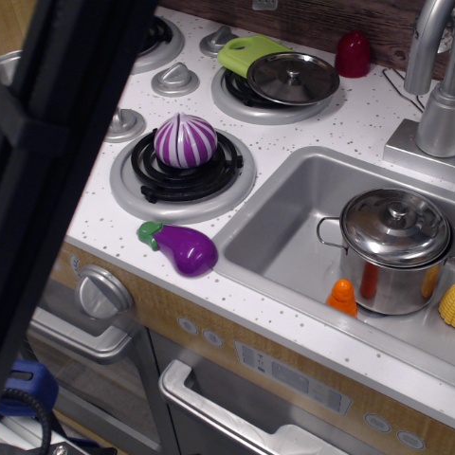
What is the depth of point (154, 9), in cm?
14.6
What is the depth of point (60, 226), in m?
0.16
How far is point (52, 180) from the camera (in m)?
0.15
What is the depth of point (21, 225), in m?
0.15
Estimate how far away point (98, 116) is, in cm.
15.2
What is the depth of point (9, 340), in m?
0.17
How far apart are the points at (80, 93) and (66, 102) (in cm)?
0.4
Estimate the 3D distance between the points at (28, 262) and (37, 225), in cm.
1.2
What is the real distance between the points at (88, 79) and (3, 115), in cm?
2.8
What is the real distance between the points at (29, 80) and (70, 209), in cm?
3.7
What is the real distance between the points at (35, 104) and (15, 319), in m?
0.07
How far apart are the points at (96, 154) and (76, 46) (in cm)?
3.1
